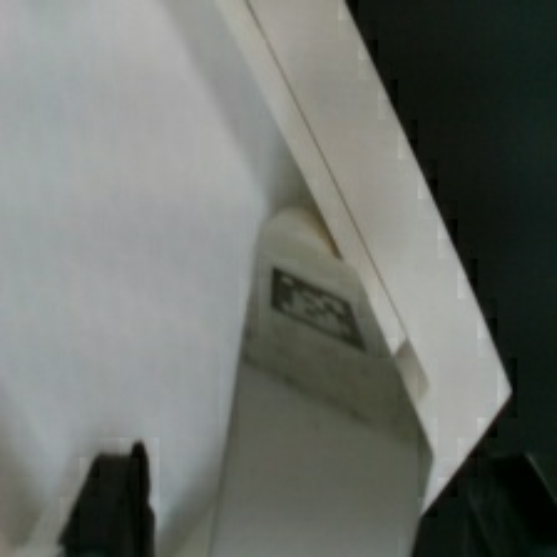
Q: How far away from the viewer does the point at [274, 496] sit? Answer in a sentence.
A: It's roughly 6.3 cm from the lens.
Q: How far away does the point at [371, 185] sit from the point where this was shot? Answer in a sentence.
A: The camera is 11.5 cm from the point at [371, 185].
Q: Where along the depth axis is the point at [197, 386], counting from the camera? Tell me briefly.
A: Approximately 14.8 cm.
